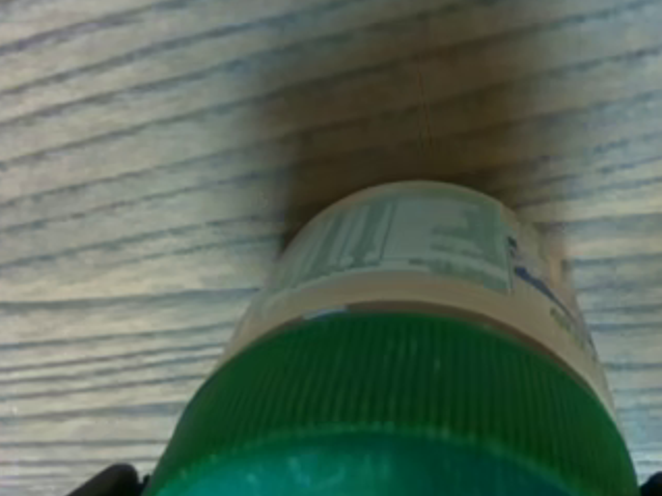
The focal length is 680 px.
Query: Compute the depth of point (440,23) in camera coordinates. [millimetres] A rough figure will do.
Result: 128 millimetres
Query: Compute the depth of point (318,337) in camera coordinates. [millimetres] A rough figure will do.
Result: 80 millimetres
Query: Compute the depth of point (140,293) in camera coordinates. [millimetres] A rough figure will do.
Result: 163 millimetres
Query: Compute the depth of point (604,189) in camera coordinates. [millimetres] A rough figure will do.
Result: 134 millimetres
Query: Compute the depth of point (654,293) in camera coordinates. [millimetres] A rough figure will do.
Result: 141 millimetres
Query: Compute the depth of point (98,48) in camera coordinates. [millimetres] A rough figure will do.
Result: 142 millimetres
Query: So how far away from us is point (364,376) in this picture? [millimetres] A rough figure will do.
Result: 71 millimetres
